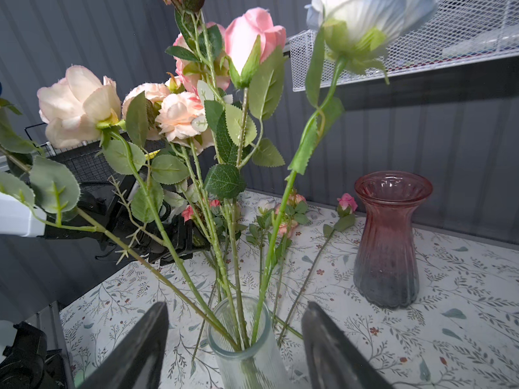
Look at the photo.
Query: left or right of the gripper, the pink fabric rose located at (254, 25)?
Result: right
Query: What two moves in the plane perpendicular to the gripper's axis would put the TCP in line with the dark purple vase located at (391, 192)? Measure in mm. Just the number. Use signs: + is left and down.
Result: [-265, 81]
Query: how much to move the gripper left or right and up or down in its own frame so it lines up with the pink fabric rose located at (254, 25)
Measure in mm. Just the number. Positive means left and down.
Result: [-19, -121]
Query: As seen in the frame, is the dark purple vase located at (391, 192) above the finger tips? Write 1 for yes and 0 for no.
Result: 1
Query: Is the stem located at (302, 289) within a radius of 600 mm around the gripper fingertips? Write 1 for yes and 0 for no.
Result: 1
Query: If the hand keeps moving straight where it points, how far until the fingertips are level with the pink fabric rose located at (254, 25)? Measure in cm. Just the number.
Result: 16.5
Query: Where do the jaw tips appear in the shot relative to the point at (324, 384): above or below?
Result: above
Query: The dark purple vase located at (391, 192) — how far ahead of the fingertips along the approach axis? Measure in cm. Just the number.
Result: 26.1
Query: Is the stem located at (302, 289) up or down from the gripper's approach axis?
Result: down
